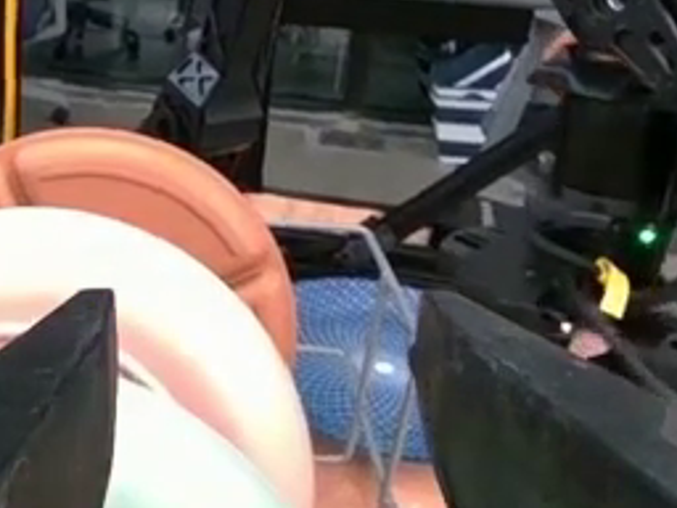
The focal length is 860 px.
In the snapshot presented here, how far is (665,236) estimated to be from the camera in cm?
47.5

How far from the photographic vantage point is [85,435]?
84 millimetres

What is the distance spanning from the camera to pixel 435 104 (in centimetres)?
332.2

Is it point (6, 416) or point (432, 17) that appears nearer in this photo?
point (6, 416)

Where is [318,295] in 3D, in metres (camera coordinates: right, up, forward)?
(-0.018, -0.030, 0.653)

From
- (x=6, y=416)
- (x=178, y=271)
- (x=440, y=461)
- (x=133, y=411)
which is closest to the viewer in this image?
(x=6, y=416)

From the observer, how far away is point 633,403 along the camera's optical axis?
8.0cm

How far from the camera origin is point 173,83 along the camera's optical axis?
2.161ft

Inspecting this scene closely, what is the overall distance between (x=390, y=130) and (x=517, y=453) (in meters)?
3.52

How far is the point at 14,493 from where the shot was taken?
0.206 feet

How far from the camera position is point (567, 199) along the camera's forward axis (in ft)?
1.58

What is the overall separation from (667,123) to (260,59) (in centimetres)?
29.9

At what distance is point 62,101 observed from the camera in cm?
326.0

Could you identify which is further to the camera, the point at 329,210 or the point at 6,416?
the point at 329,210

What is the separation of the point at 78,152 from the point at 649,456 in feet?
1.03

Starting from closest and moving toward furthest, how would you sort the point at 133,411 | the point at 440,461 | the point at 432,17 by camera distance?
1. the point at 440,461
2. the point at 133,411
3. the point at 432,17

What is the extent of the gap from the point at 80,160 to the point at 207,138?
0.31 m

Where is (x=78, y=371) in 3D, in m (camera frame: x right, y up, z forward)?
(-0.025, -0.011, 0.080)

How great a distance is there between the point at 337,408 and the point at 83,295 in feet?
1.55

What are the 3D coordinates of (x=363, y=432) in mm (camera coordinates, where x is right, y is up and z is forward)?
(12, -108, 543)

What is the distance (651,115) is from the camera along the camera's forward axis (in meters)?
0.45

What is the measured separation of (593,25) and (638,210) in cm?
9.6

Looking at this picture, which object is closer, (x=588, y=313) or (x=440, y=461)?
(x=440, y=461)
